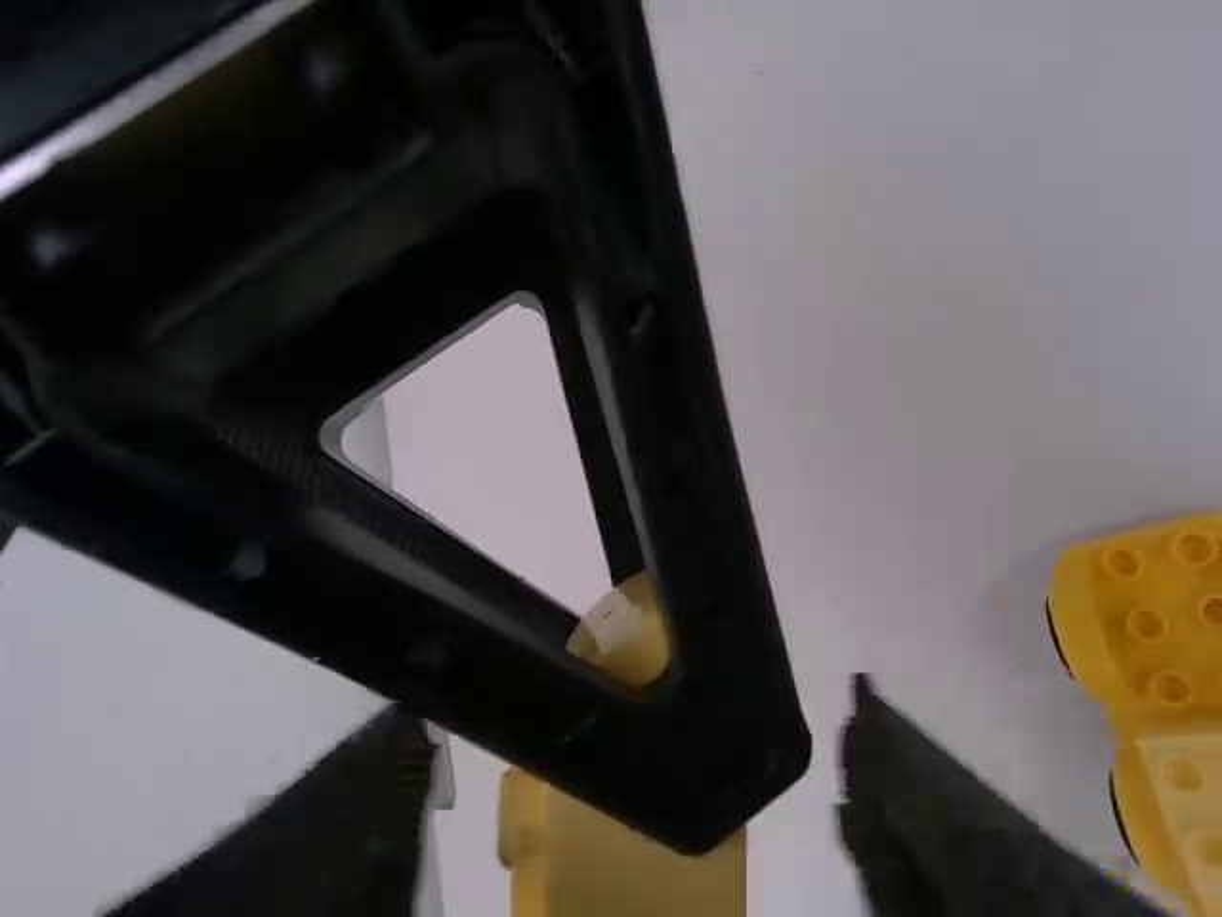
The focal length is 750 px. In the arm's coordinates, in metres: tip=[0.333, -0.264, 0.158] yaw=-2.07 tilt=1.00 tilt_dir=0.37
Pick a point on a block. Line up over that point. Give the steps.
Block: at (623, 875)
Spot straight below the gripper: (1078, 639)
Offset right in the picture ~ 0.003 m
Offset up in the picture ~ -0.016 m
Picture right, in the arm's axes = (cos(yaw), sin(yaw)) = (cos(-2.07), sin(-2.07)) = (-0.479, -0.878)
Picture up, in the arm's axes = (-sin(yaw), cos(yaw)) = (0.878, -0.479)
Move = offset right * picture right + offset up * picture up = 0.003 * (-0.479, -0.878) + (-0.016) * (0.878, -0.479) = (-0.015, 0.005) m
New position = tip + move = (0.333, -0.264) + (-0.015, 0.005) = (0.318, -0.259) m
Distance to move = sqrt((-0.015)**2 + 0.005**2) = 0.016 m
Lined up before the move (within 0.02 m)? 0.016 < 0.02, so yes
